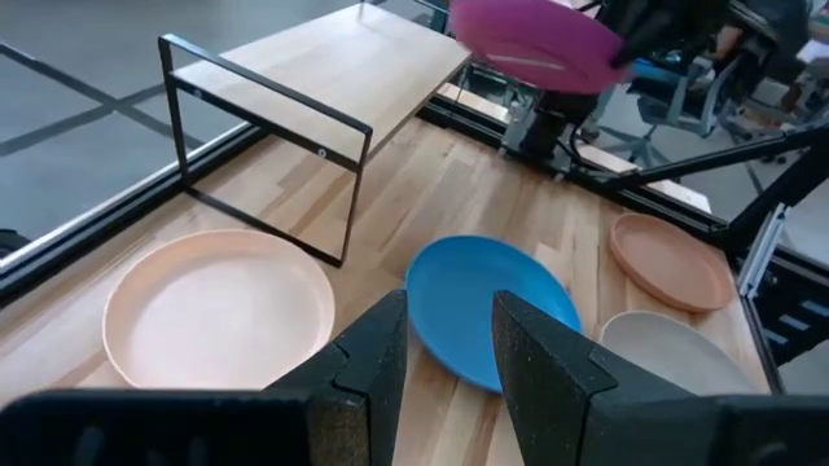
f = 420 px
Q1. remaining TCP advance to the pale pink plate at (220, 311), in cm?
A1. ~24 cm

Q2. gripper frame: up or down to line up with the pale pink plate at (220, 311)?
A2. Down

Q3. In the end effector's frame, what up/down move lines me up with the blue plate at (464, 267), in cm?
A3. Down by 15 cm

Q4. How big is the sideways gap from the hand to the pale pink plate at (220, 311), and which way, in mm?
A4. Left by 192 mm

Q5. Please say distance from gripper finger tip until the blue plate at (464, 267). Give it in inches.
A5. ~15 in

